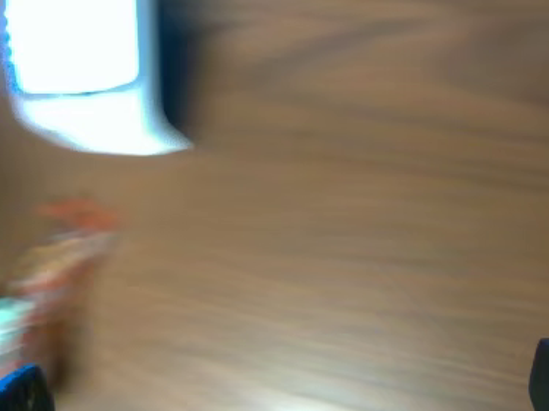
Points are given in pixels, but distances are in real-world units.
range pixel (280, 204) to pixel (479, 344)	5.7 in
depth reading for pixel (113, 225)	14.2 in
depth of pixel (196, 50)	13.7 in
sensor-to-pixel (139, 114) distance	12.8 in
deeper object, pixel (479, 344) vs pixel (280, 204)	Pixel (280, 204)
pixel (113, 225) ↔ pixel (196, 50) distance	5.7 in
pixel (486, 50) camera distance	10.8 in
